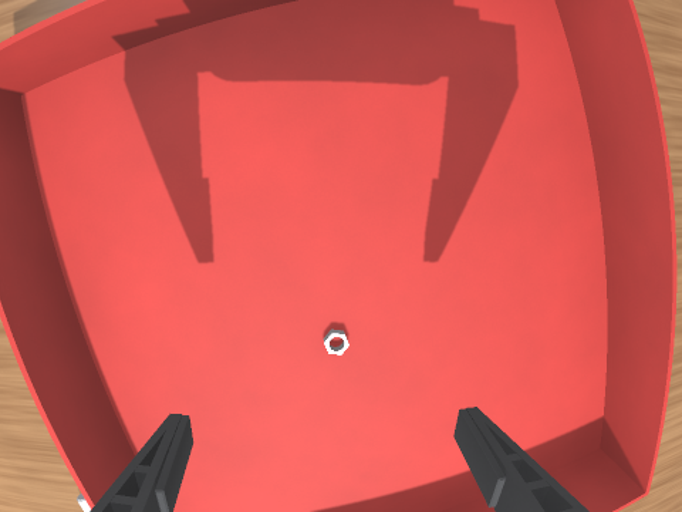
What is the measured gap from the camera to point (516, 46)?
0.577ft

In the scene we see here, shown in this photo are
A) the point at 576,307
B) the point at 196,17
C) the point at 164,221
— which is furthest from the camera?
the point at 576,307

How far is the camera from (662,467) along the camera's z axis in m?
0.244

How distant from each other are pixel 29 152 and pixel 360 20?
159 mm

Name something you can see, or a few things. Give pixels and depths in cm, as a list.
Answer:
- bin (320, 211): 18.0 cm
- nut (340, 347): 18.9 cm

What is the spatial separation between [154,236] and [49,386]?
78 mm

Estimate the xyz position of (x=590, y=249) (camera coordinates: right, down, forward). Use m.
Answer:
(0.127, -0.003, 0.198)

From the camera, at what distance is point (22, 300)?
0.136 metres

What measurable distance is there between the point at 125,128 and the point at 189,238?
0.183ft

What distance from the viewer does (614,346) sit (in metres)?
0.203

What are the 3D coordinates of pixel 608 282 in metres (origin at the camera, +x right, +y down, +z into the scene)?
(0.141, 0.014, 0.200)

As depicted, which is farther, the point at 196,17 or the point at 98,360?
the point at 98,360

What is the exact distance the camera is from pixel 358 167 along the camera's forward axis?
178 mm

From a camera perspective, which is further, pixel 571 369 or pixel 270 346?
pixel 571 369

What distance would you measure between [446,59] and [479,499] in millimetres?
232

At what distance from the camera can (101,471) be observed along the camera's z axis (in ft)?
0.514

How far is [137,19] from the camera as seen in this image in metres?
0.133

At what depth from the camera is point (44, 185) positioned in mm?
164
